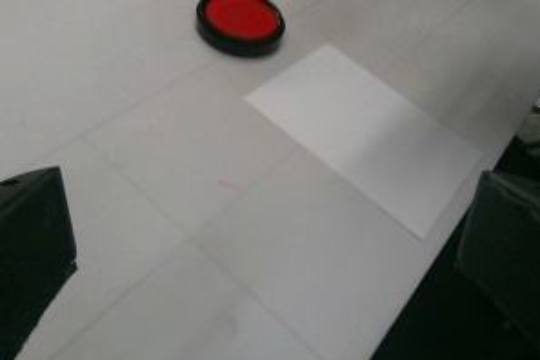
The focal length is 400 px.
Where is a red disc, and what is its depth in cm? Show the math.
Position in the image: (244, 19)
Edges: (208, 20), (277, 20)
Size in the image = 277 - 208 = 69 px
True size: about 5.5 cm
Distance from the camera = focal length * true size / size in the image = 400 * 5.5 / 69 = 31.9 cm
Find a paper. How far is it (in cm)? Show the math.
Position in the image: (404, 159)
Edges: (290, 68), (452, 197)
Size in the image = sqrt((452 - 290)^2 + (197 - 68)^2) = 207 px
True size: about 14.8 cm
Distance from the camera = focal length * true size / size in the image = 400 * 14.8 / 207 = 28.6 cm
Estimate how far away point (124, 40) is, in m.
0.28
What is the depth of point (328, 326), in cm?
20.0
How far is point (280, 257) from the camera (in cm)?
21.5
